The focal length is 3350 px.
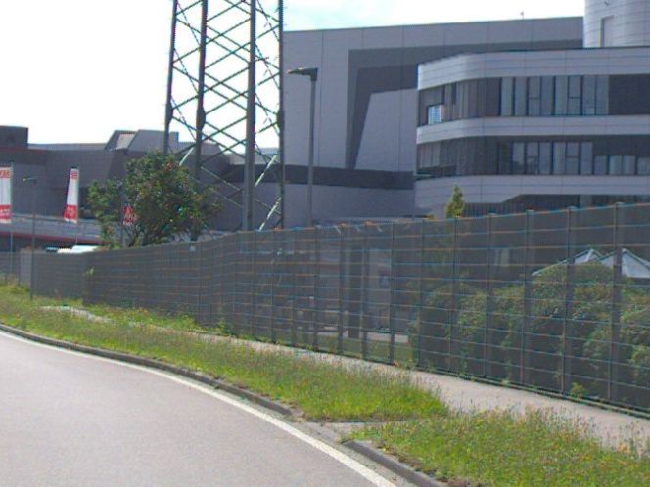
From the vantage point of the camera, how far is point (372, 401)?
106ft

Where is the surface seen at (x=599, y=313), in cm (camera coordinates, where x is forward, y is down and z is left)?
(3719, 77, -304)

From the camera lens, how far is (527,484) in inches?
794

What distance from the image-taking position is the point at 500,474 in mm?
21364

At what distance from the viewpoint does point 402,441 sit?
26064 millimetres

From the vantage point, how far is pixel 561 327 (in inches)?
1557

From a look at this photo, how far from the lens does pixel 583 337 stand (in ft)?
125

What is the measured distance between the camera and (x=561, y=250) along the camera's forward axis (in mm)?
39620

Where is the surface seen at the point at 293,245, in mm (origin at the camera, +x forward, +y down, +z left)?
(63866, 49, 597)

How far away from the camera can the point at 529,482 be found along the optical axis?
20.3m

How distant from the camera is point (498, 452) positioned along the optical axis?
22.7 meters

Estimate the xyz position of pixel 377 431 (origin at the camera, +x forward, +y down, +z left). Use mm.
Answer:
(28042, 1564, -440)
